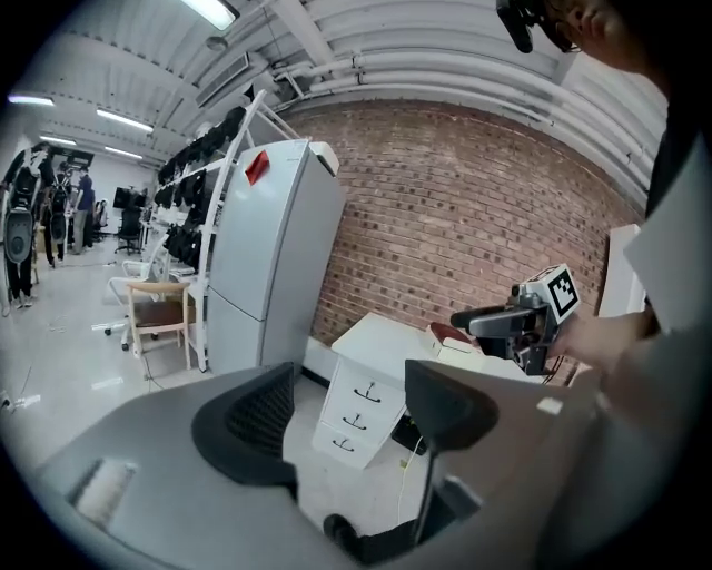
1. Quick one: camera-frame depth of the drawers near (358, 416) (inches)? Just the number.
24.9
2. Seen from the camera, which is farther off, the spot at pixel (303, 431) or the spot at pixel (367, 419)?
spot at pixel (303, 431)
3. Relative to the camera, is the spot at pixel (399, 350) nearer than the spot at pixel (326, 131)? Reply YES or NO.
YES
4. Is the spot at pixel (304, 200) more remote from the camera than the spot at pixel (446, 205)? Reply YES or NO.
NO
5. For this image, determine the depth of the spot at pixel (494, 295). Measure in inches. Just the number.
35.0
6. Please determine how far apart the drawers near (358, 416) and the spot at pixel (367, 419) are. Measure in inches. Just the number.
1.6
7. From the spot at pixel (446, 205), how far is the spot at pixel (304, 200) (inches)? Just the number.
35.1
